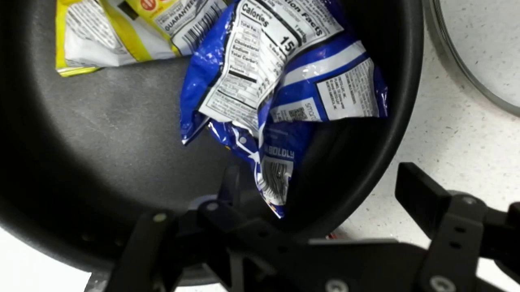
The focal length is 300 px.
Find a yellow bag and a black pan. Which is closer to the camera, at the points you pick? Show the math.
Yellow bag: at (133, 36), depth: about 16.7 cm
Black pan: at (122, 121), depth: about 21.8 cm
Comparison: 16.7 < 21.8
Closer: yellow bag
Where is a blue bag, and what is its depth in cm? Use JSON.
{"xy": [260, 69], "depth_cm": 17.3}
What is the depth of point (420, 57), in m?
0.178
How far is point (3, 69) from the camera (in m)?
0.192
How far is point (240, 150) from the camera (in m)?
0.220
